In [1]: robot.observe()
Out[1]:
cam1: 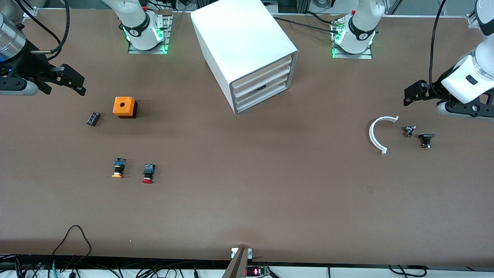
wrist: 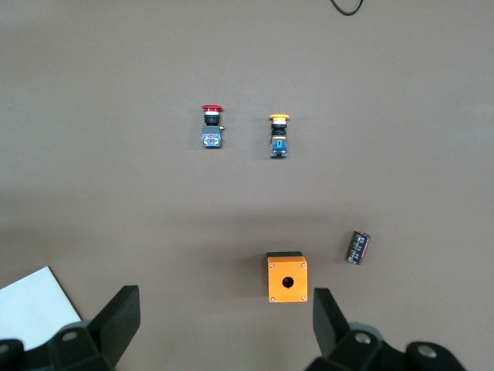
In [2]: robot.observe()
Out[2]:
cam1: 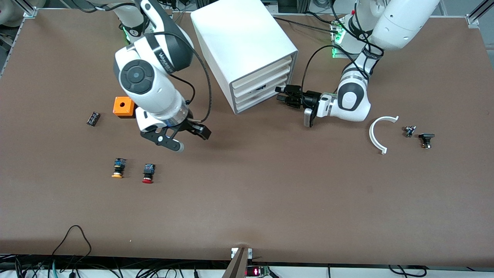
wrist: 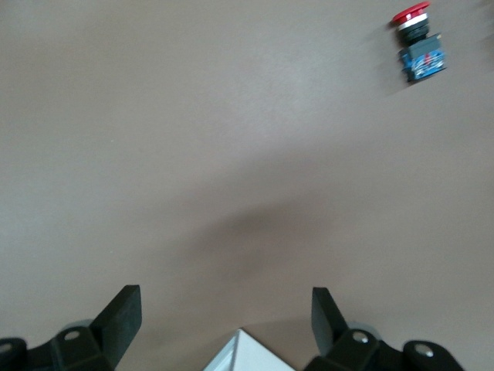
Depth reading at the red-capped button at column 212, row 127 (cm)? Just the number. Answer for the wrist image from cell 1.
56
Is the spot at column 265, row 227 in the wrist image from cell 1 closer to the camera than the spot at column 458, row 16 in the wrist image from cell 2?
No.
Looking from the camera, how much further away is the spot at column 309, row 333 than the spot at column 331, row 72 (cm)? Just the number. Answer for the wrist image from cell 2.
7
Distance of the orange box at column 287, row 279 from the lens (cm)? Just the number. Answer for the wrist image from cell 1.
56
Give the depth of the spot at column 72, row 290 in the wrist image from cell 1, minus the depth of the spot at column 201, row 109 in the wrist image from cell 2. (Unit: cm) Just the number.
23
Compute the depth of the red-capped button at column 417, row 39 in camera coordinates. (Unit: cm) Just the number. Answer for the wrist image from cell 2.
34
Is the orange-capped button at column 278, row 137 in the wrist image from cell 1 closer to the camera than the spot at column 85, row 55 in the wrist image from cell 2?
No.
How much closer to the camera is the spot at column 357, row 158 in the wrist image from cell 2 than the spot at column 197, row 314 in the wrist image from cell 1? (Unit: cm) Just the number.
24
